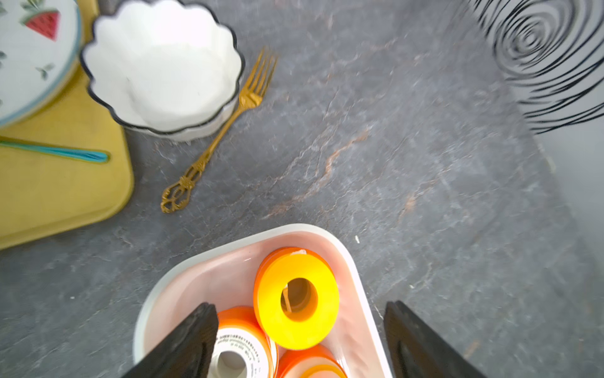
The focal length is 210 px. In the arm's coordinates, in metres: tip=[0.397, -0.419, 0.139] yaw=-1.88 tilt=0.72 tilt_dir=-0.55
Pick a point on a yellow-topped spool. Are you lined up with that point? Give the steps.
Yellow-topped spool: pixel (271, 314)
Going straight down, the gripper lands at: (283, 285)
Gap right in the image ≈ -0.008 m
Gap up in the image ≈ -0.017 m
Image right, in the arm's axes = (cos(yaw), sin(yaw)) = (cos(-1.88), sin(-1.88)) = (-0.304, -0.953)
Image up, in the arm's axes = (-sin(yaw), cos(yaw)) = (0.953, -0.304)
Move = gap right * image right + gap up * image up = -0.008 * (-0.304, -0.953) + (-0.017) * (0.953, -0.304) = (-0.014, 0.013) m
Goal = tip + move = (0.397, -0.419) + (-0.014, 0.013) = (0.383, -0.406) m
Distance to move = sqrt((-0.014)^2 + 0.013^2) = 0.019 m
Lined up (within 0.02 m)? 0.019 < 0.02, so yes
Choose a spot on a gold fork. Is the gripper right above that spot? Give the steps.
Gold fork: pixel (222, 131)
Going straight down, the gripper lands at: (283, 285)
Gap right in the image ≈ -0.062 m
Gap up in the image ≈ 0.143 m
Image right, in the arm's axes = (cos(yaw), sin(yaw)) = (cos(-1.88), sin(-1.88)) = (-0.304, -0.953)
Image up, in the arm's axes = (-sin(yaw), cos(yaw)) = (0.953, -0.304)
Move = gap right * image right + gap up * image up = -0.062 * (-0.304, -0.953) + 0.143 * (0.953, -0.304) = (0.155, 0.016) m
Goal = tip + move = (0.397, -0.419) + (0.155, 0.016) = (0.552, -0.403) m
Distance to move = sqrt(0.155^2 + 0.016^2) = 0.156 m
Lined up (within 0.02 m)? 0.156 >= 0.02, so no
